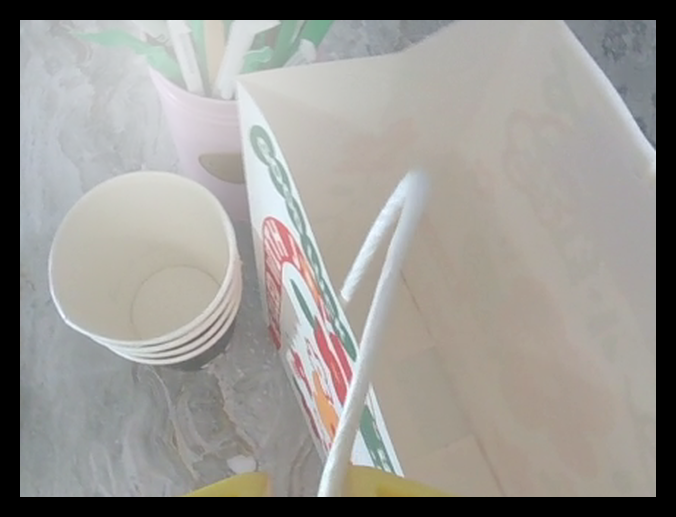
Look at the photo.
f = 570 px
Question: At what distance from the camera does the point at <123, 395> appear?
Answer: roughly 0.394 m

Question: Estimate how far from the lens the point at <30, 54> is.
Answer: roughly 0.488 m

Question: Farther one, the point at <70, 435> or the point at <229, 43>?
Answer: the point at <70, 435>

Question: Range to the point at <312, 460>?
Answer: roughly 0.391 m

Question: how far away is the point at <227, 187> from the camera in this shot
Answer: roughly 0.393 m

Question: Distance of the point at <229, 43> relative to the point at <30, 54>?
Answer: roughly 0.321 m

